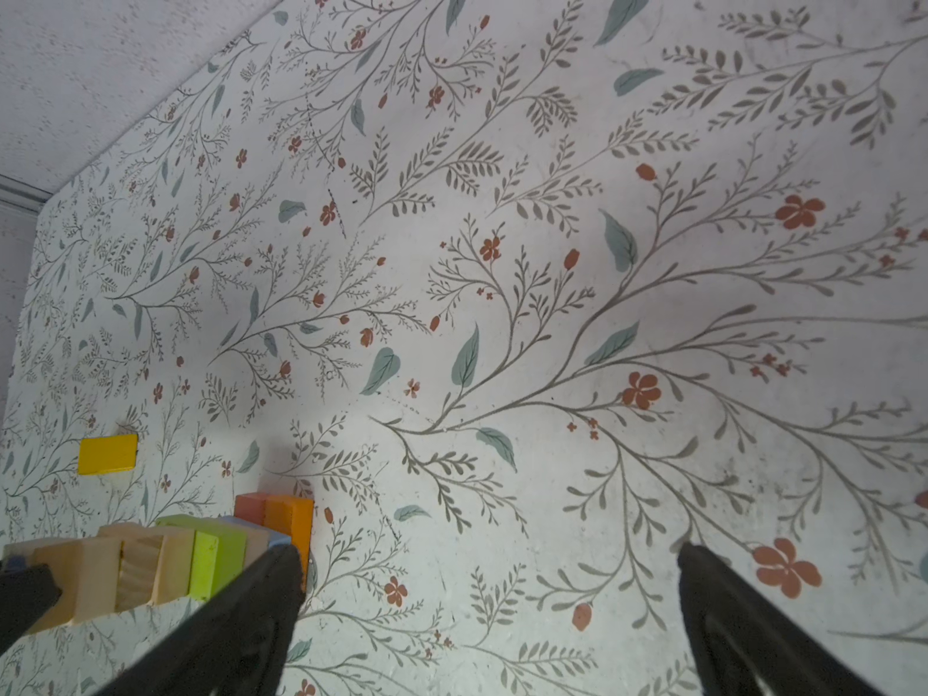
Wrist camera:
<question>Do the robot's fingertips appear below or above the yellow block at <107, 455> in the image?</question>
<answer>below</answer>
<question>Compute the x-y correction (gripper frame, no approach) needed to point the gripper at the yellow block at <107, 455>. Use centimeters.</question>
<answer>33.9 cm to the left; 15.4 cm down</answer>
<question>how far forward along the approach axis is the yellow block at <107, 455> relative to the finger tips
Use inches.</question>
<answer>8.4 in</answer>
